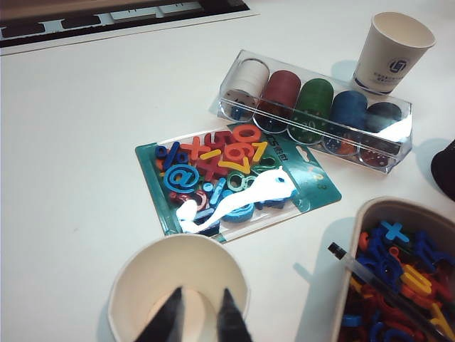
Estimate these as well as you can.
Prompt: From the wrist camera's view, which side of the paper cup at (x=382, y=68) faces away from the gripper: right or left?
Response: right

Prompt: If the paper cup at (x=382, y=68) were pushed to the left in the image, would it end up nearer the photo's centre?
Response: yes

